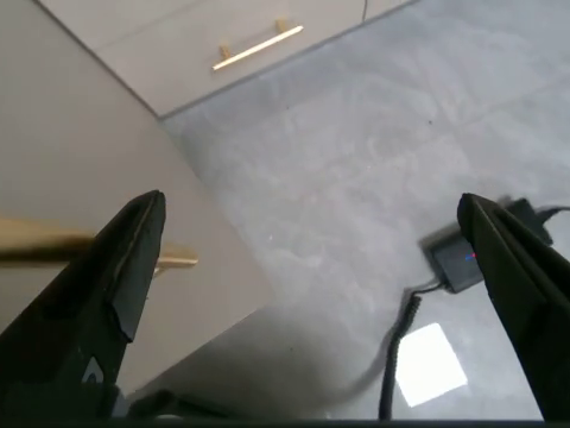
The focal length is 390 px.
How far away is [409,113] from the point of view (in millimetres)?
772

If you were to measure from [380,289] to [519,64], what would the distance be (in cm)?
52.1

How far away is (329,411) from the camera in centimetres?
71.5

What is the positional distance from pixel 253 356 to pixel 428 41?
71.6cm

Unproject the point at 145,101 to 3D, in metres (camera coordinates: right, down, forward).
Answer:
(-0.226, -0.182, 0.628)

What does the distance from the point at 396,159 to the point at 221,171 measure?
344mm

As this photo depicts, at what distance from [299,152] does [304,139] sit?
0.092 ft

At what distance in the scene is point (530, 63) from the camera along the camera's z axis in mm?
757

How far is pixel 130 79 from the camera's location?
55.7 centimetres

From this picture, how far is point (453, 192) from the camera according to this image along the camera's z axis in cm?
73.7

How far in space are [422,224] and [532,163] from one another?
23.8cm

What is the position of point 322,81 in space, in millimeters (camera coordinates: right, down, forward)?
(76, -270, 788)

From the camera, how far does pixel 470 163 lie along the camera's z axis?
740 millimetres

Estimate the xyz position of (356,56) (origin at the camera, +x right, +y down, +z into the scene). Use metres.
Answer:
(0.147, -0.322, 0.790)

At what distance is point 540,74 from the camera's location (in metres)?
0.75

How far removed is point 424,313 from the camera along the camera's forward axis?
0.70 metres

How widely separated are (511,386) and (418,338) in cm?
17.4

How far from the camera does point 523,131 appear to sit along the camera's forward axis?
0.74 meters
